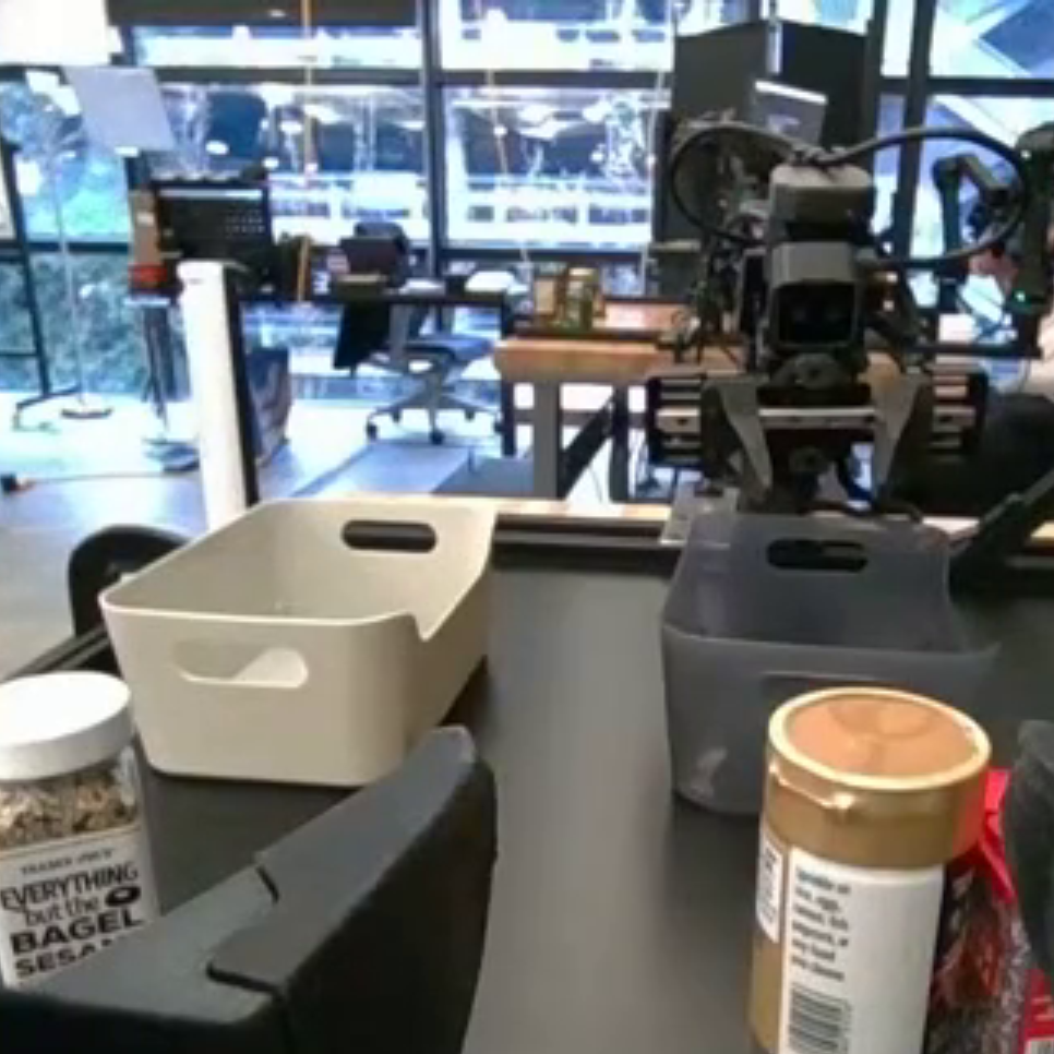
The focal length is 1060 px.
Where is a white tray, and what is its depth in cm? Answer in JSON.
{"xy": [299, 636], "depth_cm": 46.3}
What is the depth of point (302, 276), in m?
3.398
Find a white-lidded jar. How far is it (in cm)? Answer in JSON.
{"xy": [44, 731], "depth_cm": 32.8}
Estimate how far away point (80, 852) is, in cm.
33.6
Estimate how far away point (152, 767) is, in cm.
52.4
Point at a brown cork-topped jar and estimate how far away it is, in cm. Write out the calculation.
Location: (875, 751)
Opposite edges: (756, 899), (964, 919)
Apparent size = √((964 - 756)² + (919 - 899)²) = 209 px
Actual size ≈ 6.0 cm
Depth = focal length · actual size / apparent size = 1060 · 6.0 / 209 = 30.4 cm
